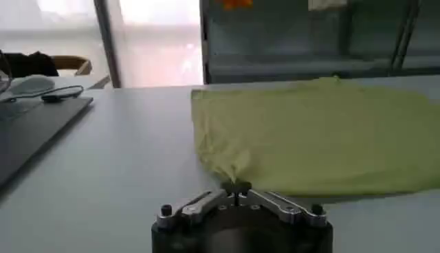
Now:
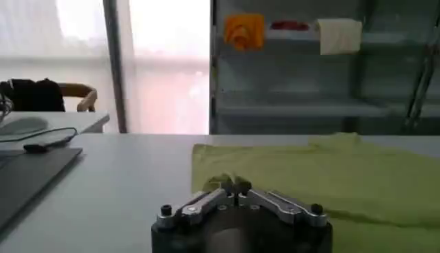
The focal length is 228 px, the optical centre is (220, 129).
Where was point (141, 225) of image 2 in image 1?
[155, 141]
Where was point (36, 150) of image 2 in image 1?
[53, 100]
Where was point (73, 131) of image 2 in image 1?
[79, 88]
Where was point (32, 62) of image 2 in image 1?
[19, 35]
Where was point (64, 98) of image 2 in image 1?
[59, 71]
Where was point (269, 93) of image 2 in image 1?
[261, 54]
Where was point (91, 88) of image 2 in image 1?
[84, 59]
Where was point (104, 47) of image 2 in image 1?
[91, 19]
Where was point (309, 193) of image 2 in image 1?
[291, 116]
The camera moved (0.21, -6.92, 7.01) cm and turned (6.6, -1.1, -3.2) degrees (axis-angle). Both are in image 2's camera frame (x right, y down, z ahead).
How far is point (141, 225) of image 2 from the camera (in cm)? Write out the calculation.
Match in image 1: (155, 141)
Lens distortion: small
With the camera's turn undone = (155, 141) rotated by (-6.6, 1.1, 3.2) degrees = (158, 164)
Disparity in y = 164 - 225 = -61 px
Pixels from centre = 164 - 129 = 35 px
Depth = (focal length * move down - pixels from centre * move ahead) / disparity = (228 * (-6.92) - 35 * 7.01) / (-61) = (-1577.76 - 245.35) / (-61) = -1823.11 / (-61) = 29.9 cm
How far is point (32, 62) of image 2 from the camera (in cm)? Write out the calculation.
Match in image 1: (19, 35)
Lens distortion: small
With the camera's turn undone = (19, 35) rotated by (-6.6, 1.1, 3.2) degrees = (39, 56)
Disparity in x = 39 - 32 = 7 px, too small to triangulate
Estimated depth: about 162.8 cm
